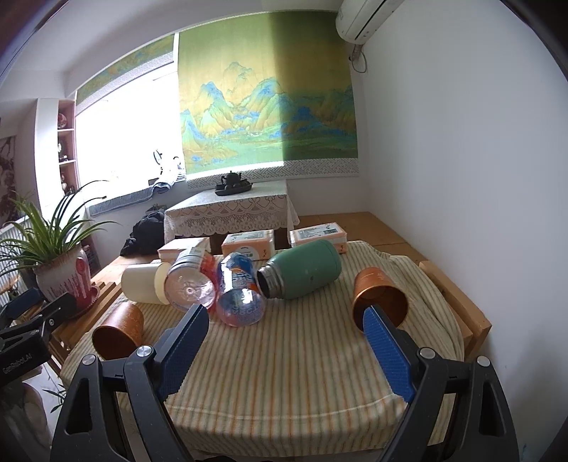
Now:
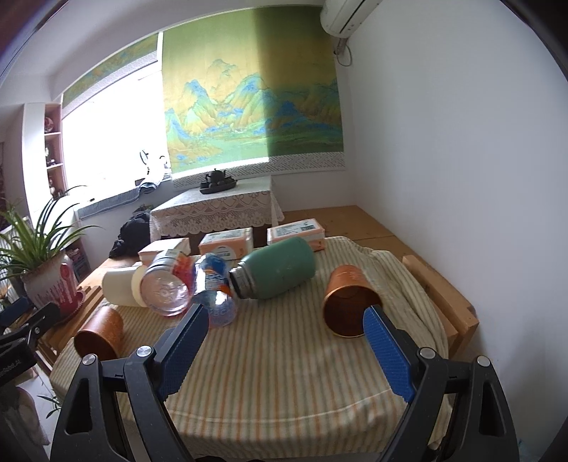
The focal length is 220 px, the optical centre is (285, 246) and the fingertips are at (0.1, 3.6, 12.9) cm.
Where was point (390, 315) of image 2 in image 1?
[412, 316]
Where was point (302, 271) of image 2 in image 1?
[328, 273]
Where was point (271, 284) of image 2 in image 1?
[299, 284]
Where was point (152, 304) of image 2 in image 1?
[174, 301]
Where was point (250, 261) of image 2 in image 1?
[279, 261]
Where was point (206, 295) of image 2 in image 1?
[233, 294]
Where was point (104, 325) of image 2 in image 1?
[125, 321]
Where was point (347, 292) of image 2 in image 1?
[374, 292]
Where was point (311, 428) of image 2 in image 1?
[343, 422]
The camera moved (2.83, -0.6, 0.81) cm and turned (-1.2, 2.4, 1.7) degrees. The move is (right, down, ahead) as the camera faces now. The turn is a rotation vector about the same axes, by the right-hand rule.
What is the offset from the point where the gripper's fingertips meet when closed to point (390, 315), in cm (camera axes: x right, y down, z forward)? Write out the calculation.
Same point in image 1: (412, 316)
Lens distortion: too large to triangulate
Estimated depth ≈ 25.9 cm
Right of the camera ≈ 14.1 cm
Down from the camera ≈ 9.1 cm
Offset = (right, down, depth) - fingertips = (14.1, 9.1, 25.9) - (0.1, 3.6, 12.9) = (14.0, 5.5, 13.0) cm
Would the fingertips close on that exact spot? no
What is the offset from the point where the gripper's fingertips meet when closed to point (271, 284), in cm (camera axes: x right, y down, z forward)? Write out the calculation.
Same point in image 1: (299, 284)
Lens distortion: small
With the camera's turn undone = (299, 284) rotated by (1.2, -2.4, -1.7) degrees = (291, 279)
Disparity in x = 291 - 271 = 20 px
Pixels from centre = 291 - 285 = 6 px
Depth = (focal length · move right - pixels from centre · move ahead) / disparity = (220 · 2.83 - 6 · 0.81) / 20 = (622.6 - 4.86) / 20 = 617.74 / 20 = 30.9 cm
Right of the camera = (x - centre x) · depth / focal length = (271 - 285) · 30.9 / 220 = -2.0 cm
Down from the camera = (y - centre y) · depth / focal length = (284 - 246) · 30.9 / 220 = 5.3 cm
Offset = (right, down, depth) - fingertips = (-2.0, 5.3, 30.9) - (0.1, 3.6, 12.9) = (-2.1, 1.7, 18.0) cm
Would the fingertips close on that exact spot? no
